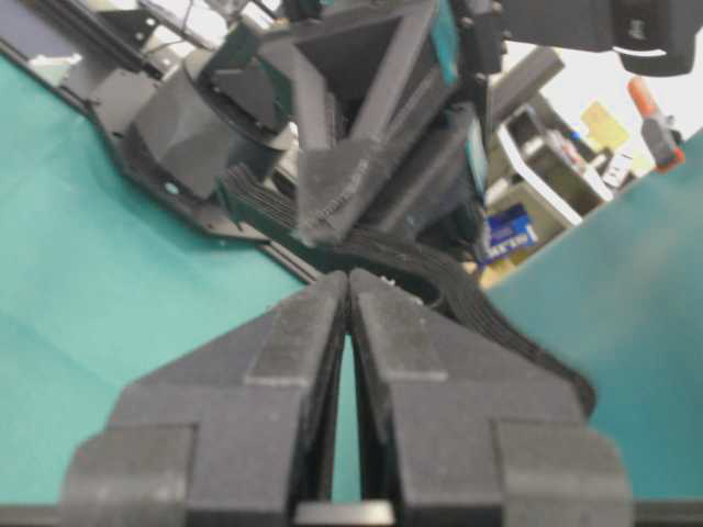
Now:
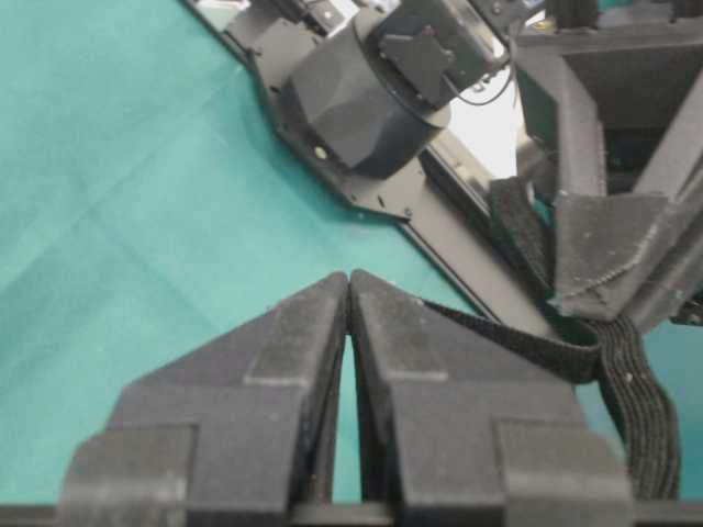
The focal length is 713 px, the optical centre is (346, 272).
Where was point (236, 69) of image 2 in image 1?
[77, 121]
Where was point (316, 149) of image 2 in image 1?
[167, 185]
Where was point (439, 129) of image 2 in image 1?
[283, 151]
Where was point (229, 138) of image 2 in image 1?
[77, 186]
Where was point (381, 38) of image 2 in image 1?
[213, 75]
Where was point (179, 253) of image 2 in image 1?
[37, 298]
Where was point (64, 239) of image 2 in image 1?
out of view
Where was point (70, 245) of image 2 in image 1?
out of view
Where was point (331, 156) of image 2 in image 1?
[182, 190]
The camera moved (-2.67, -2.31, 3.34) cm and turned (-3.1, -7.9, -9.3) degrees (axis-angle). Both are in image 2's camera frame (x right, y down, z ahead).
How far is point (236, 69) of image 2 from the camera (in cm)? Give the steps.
In image 1: (77, 121)
Lens distortion: small
With the camera's turn undone = (77, 121) rotated by (3.1, 7.9, 9.3) degrees = (211, 54)
Shift in x = 211 - 236 = -25 px
Pixels from centre = 211 - 346 = -135 px
Depth = (focal length × move right - pixels from centre × move ahead) / shift = (713 × (-2.67) - (-135) × 3.34) / (-25) = (-1903.71 - (-450.9)) / (-25) = -1452.81 / (-25) = 58.1 cm
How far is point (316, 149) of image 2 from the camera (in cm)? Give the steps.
In image 1: (167, 185)
Lens distortion: small
With the camera's turn undone = (167, 185) rotated by (3.1, 7.9, 9.3) degrees = (286, 129)
Shift in x = 286 - 316 = -30 px
Pixels from centre = 286 - 346 = -60 px
Depth = (focal length × move right - pixels from centre × move ahead) / shift = (713 × (-2.67) - (-60) × 3.34) / (-30) = (-1903.71 - (-200.4)) / (-30) = -1703.31 / (-30) = 56.8 cm
